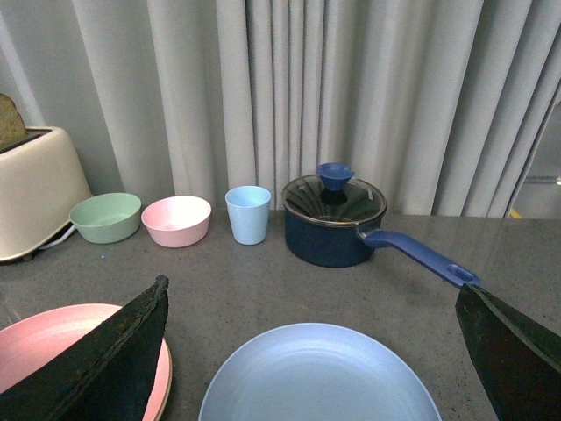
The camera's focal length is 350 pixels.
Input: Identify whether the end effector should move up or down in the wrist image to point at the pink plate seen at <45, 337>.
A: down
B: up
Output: A: down
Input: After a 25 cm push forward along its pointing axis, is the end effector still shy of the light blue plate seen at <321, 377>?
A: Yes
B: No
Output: B: No
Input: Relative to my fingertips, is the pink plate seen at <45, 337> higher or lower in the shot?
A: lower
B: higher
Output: A: lower
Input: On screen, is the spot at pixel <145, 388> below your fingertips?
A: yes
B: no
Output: A: yes
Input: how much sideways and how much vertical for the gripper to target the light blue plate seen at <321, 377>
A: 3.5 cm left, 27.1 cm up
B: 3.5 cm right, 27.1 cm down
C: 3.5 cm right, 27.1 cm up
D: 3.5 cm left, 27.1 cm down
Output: B: 3.5 cm right, 27.1 cm down
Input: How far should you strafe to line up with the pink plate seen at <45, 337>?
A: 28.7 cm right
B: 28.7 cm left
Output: B: 28.7 cm left
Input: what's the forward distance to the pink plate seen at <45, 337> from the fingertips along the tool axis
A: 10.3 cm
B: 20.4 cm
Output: B: 20.4 cm
